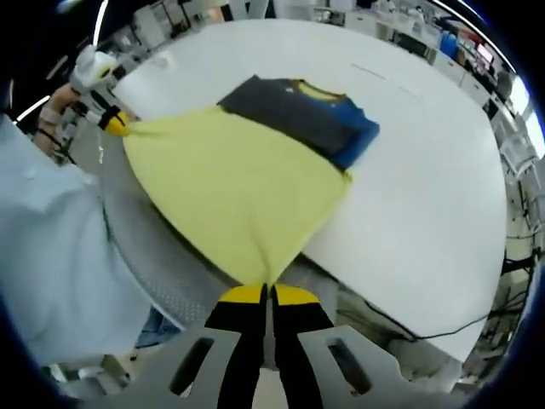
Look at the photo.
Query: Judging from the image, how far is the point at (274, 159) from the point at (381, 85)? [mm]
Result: 437 millimeters
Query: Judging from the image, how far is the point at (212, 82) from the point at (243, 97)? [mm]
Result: 219 millimeters
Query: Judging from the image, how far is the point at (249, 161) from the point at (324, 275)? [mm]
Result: 195 millimeters
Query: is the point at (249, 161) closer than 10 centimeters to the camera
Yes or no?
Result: no
